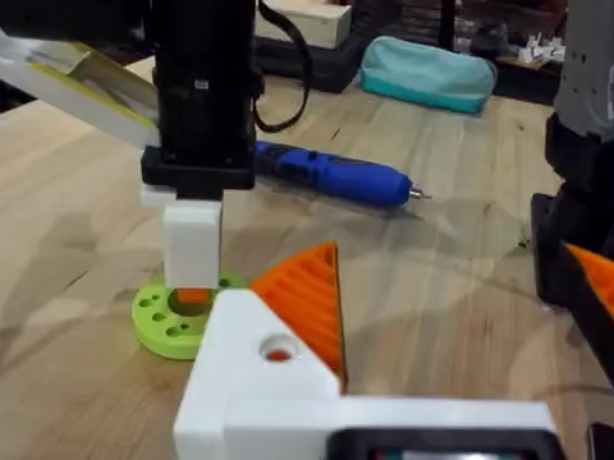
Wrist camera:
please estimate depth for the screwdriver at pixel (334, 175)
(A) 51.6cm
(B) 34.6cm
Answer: (A)
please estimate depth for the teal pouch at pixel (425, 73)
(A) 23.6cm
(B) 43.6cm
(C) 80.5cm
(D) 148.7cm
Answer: (C)
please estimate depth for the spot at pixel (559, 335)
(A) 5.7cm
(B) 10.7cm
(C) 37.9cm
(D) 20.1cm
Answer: (C)
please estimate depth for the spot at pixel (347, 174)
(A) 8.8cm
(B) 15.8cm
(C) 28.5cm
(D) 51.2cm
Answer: (D)
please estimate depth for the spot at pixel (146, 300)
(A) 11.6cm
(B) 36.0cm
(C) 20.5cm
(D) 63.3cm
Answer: (B)
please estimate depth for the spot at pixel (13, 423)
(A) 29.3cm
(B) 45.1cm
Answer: (A)
